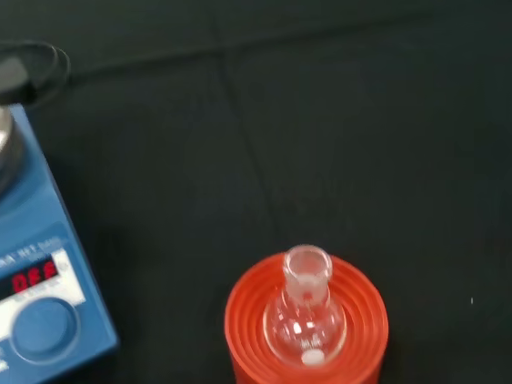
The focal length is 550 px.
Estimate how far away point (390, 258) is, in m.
0.41
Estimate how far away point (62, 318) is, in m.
0.35
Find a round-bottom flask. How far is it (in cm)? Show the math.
Position in the image: (305, 319)
Endpoints: (304, 246), (304, 365)
Span in pixels = 365 - 246 = 119 px
Physical span ≈ 6.8 cm
Distance = focal length · physical span / span in pixels = 550 · 6.8 / 119 = 31.4 cm
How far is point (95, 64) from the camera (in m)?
0.62
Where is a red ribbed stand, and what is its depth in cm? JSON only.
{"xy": [356, 363], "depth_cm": 30.9}
